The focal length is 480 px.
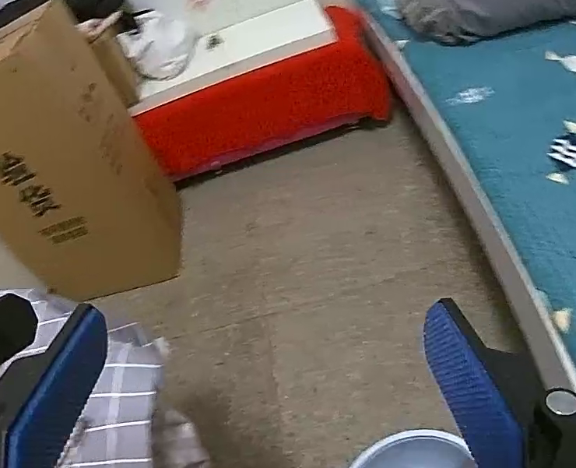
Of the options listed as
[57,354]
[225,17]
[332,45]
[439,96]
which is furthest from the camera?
[225,17]

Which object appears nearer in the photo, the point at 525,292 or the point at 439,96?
the point at 525,292

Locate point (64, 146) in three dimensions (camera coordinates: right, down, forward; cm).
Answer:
(-54.3, -20.5, 106.9)

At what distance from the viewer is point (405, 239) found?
50.43 inches

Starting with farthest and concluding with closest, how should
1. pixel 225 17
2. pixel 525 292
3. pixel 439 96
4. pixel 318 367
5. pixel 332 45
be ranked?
pixel 225 17, pixel 332 45, pixel 318 367, pixel 439 96, pixel 525 292

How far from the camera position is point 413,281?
1.191 metres

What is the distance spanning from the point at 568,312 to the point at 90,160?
42.31 inches

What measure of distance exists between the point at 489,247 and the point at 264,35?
1.016 meters

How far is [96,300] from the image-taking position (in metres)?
1.482

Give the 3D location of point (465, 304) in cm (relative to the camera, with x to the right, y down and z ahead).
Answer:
(42.8, 17.8, 110.1)

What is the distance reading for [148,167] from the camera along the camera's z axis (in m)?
1.422

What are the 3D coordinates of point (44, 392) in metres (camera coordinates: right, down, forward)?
(-0.045, 0.031, 0.079)

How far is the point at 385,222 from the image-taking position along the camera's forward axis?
4.392 feet

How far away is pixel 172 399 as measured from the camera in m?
1.175

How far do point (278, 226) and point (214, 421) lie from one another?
0.614 metres

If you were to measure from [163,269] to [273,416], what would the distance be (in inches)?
23.27

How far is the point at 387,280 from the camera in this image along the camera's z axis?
1.219m

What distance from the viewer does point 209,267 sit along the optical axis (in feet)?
4.714

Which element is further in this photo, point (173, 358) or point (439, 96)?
point (173, 358)

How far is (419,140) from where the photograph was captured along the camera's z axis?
1496 millimetres

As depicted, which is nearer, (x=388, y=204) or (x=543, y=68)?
(x=543, y=68)

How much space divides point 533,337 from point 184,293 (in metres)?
0.992

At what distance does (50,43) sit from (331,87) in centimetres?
84.0
